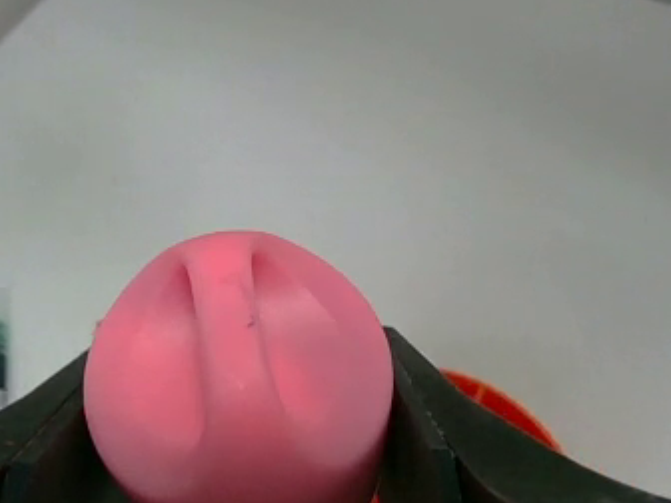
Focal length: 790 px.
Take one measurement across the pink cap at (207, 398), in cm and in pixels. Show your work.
Actual size ≈ 4.3 cm
Opposite edges: (84, 376), (385, 431)
Size in the image = √((385 − 84)² + (431 − 376)²) = 306 px
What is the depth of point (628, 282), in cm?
41.3
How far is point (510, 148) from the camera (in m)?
0.48
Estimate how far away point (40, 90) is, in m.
0.68
